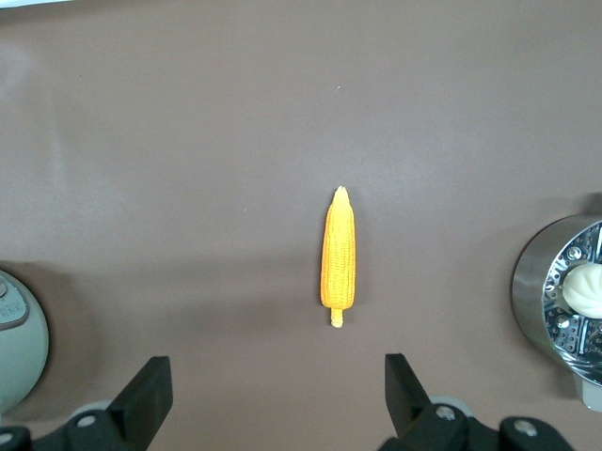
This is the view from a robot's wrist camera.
1. how far from the corn at (339,249) are the gripper tips right now
Measure in centimetres.
36.5 cm
